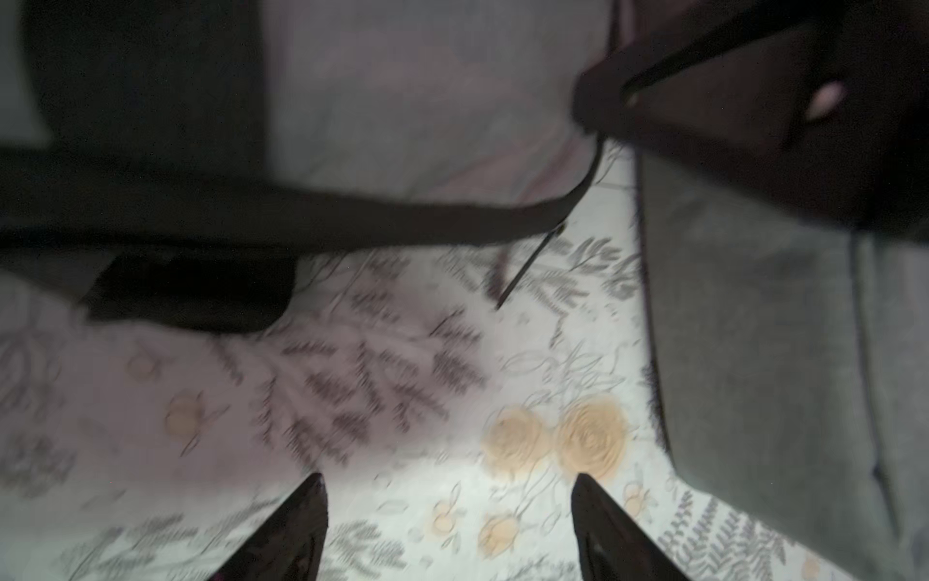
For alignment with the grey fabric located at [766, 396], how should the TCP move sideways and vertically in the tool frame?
Shift it 107 millimeters right and 7 millimeters up.
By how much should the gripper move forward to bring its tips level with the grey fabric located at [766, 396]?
Approx. 23 millimeters.
